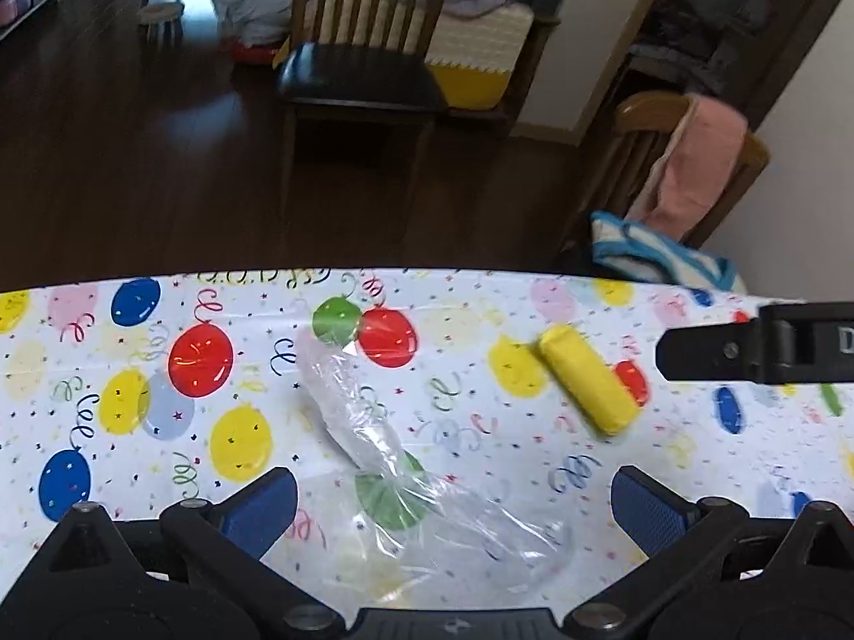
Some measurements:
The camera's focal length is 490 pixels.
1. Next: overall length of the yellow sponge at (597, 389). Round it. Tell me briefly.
Looks like 9 centimetres.
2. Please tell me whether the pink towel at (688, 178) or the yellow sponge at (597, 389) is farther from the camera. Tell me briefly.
Farther: the pink towel
